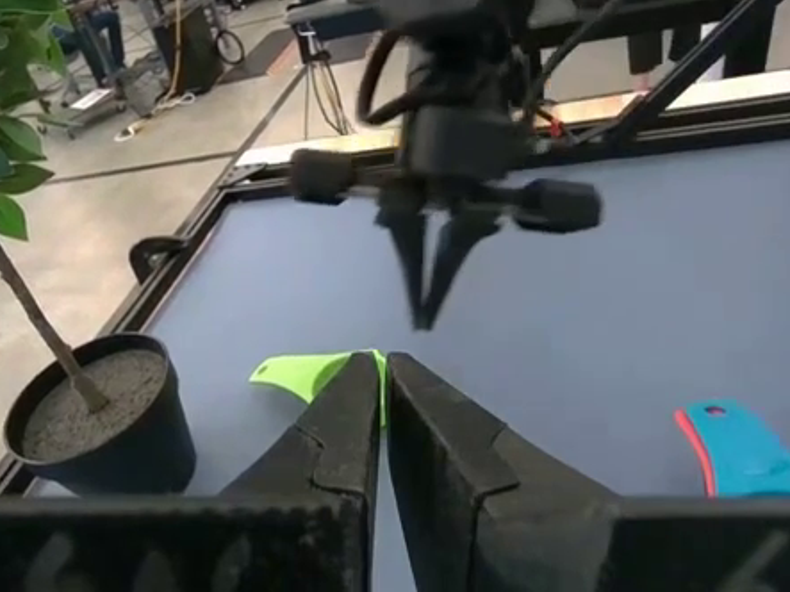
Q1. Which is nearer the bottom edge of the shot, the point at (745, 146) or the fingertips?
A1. the fingertips

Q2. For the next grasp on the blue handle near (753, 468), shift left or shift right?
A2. right

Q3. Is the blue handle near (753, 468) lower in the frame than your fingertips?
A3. yes

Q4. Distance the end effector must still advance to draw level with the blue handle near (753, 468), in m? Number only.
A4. 0.139

